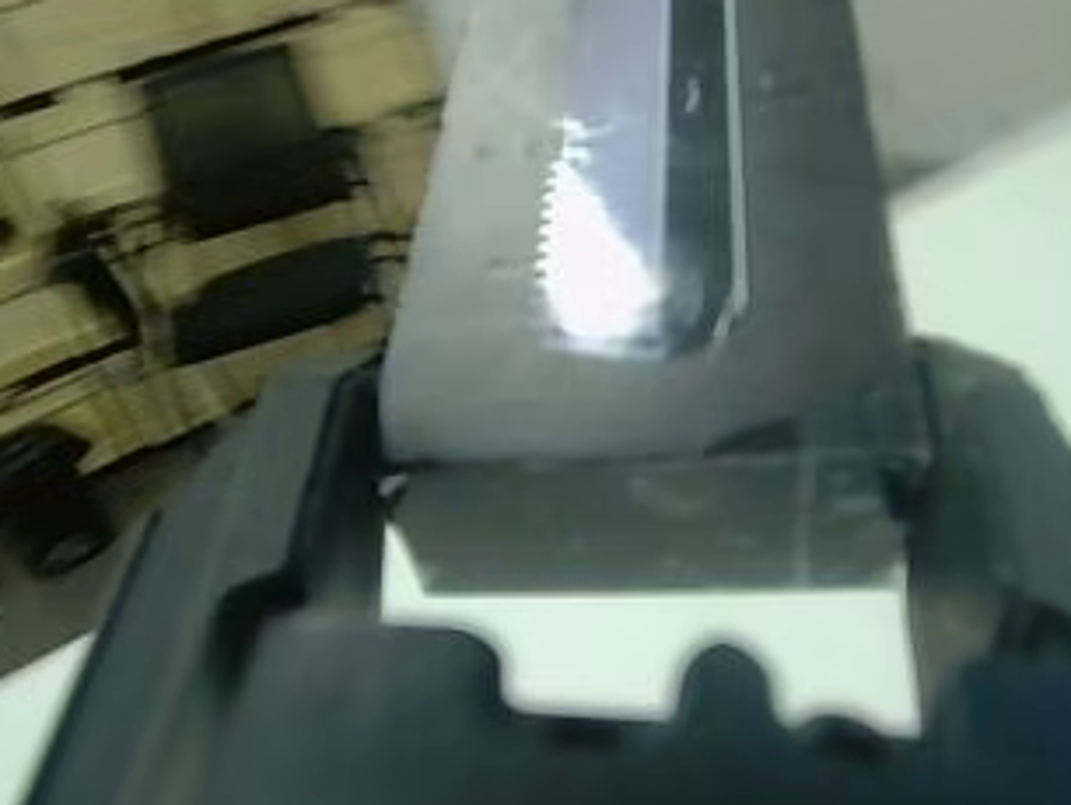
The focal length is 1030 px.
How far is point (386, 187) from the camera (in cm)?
294.8
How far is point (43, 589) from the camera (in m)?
2.235
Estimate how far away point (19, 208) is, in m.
2.526
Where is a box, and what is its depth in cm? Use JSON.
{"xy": [652, 386], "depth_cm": 10.0}
